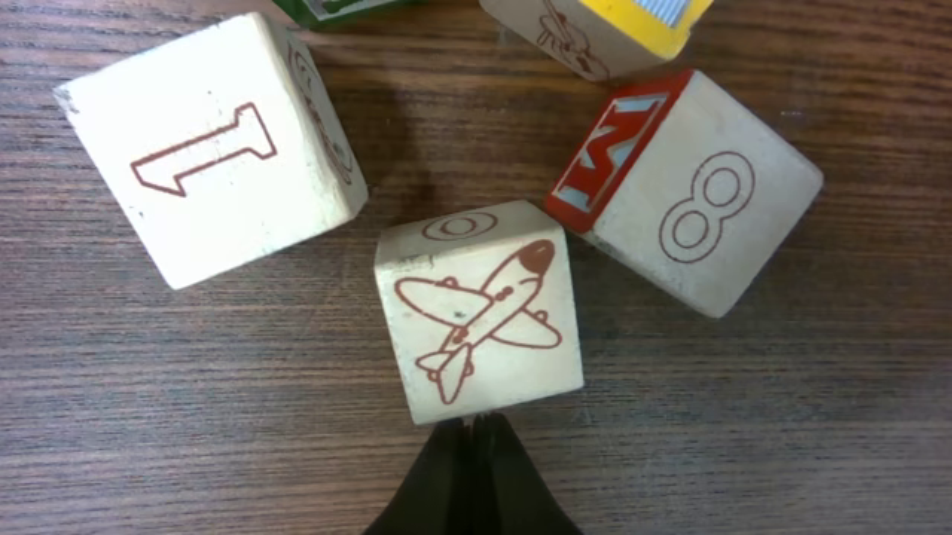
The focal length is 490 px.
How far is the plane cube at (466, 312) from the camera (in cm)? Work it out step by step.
Real span ≈ 3.0 cm
Edge pixels: (390, 329), (572, 290)
Apparent span = √((572 - 390)² + (329 - 290)²) = 186 px
Distance from the camera = focal length × real span / apparent span = 490 × 3.0 / 186 = 7.9 cm
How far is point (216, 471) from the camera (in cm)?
11.4
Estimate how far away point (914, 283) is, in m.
0.123
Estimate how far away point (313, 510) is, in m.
0.120
